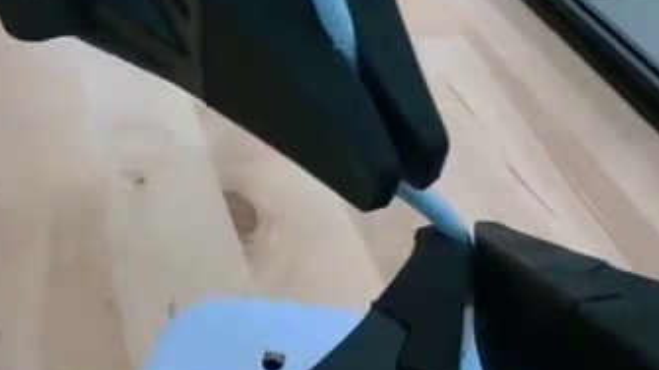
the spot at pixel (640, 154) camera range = 0.29m
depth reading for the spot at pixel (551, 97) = 0.31m
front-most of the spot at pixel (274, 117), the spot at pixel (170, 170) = The spot at pixel (274, 117)
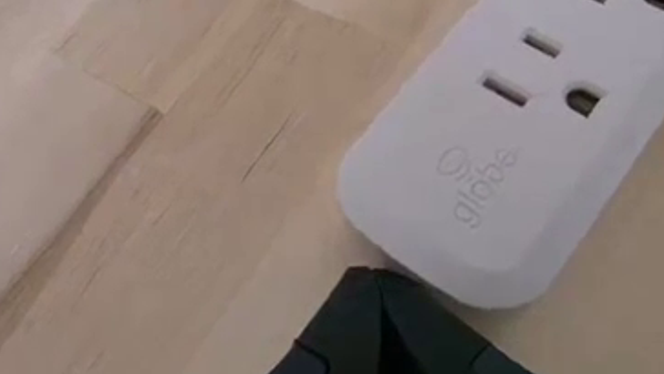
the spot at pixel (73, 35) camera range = 0.16m
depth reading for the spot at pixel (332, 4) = 0.16m
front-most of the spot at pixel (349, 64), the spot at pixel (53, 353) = The spot at pixel (53, 353)
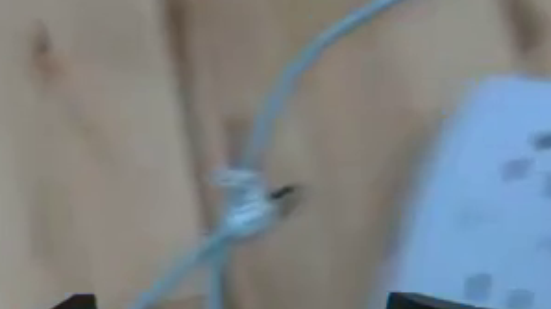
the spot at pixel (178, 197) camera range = 0.23m
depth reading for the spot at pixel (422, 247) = 0.19m
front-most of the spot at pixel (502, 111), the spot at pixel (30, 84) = The spot at pixel (502, 111)
